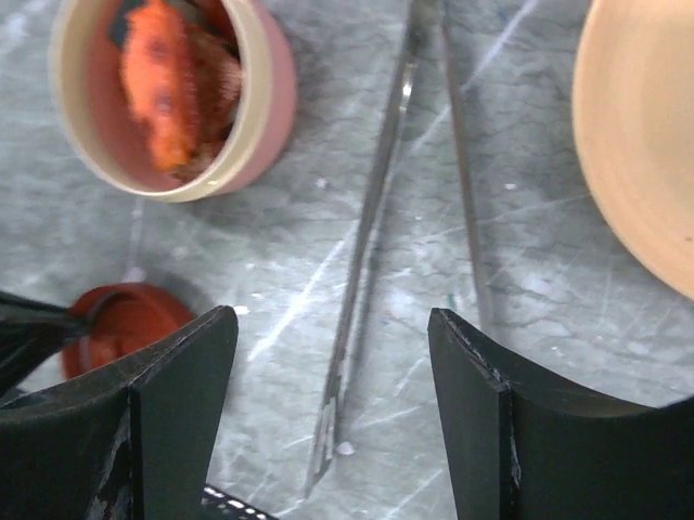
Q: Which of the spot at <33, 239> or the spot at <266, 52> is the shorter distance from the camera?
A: The spot at <266, 52>.
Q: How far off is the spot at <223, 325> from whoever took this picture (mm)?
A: Around 137 mm.
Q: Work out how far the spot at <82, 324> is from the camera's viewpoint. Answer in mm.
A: Around 311 mm.
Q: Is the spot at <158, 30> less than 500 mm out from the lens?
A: Yes.
